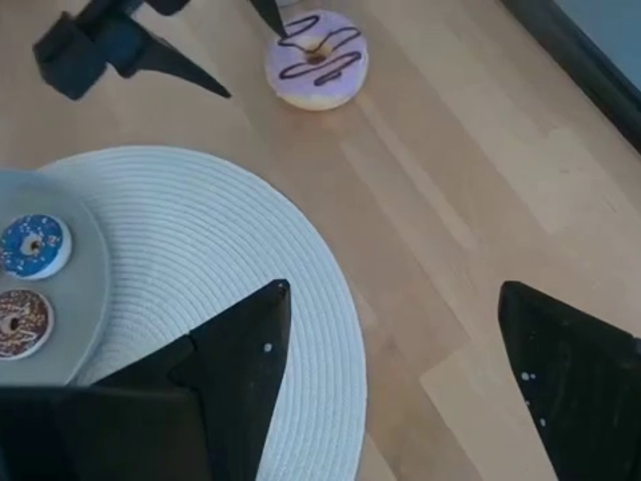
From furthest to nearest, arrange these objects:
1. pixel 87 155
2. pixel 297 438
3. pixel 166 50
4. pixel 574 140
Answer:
1. pixel 87 155
2. pixel 574 140
3. pixel 297 438
4. pixel 166 50

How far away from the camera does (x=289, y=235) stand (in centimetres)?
33.4

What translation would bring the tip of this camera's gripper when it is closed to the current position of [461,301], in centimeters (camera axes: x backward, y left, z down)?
(-20.0, -8.3, 2.6)

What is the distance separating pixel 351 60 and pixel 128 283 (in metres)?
0.24

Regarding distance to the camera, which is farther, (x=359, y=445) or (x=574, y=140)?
(x=574, y=140)

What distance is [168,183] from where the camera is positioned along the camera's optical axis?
1.172ft

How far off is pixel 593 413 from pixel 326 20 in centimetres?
35.0

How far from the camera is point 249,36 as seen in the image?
1.272 feet

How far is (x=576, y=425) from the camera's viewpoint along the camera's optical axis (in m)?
0.07

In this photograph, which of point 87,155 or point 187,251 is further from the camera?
point 87,155

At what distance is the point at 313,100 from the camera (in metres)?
0.34

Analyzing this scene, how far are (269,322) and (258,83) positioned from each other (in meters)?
0.32

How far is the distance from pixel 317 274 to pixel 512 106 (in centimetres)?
20.9

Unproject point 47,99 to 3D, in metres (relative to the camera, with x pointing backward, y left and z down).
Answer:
(-0.394, 0.237, -0.123)

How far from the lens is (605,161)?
1.054 ft

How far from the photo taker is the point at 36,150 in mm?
381

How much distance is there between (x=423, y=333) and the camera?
12.03 inches

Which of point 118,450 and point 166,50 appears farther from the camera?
point 166,50

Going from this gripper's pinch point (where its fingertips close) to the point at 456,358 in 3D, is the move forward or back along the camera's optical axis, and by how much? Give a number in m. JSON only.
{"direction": "forward", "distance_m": 0.190}

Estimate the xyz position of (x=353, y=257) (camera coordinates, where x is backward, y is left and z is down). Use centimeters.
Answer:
(-32.6, -2.5, 1.3)

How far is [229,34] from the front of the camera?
0.39 metres

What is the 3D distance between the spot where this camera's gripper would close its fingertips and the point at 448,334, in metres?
0.21

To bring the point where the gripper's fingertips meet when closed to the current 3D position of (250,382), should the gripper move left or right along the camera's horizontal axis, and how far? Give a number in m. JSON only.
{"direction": "left", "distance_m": 0.032}

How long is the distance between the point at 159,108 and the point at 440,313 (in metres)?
0.28

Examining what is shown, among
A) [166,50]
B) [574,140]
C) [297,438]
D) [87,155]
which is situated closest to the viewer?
[166,50]

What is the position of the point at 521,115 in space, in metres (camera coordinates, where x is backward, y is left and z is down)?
(-0.339, -0.163, -0.101)

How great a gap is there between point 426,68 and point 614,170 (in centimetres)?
17.1
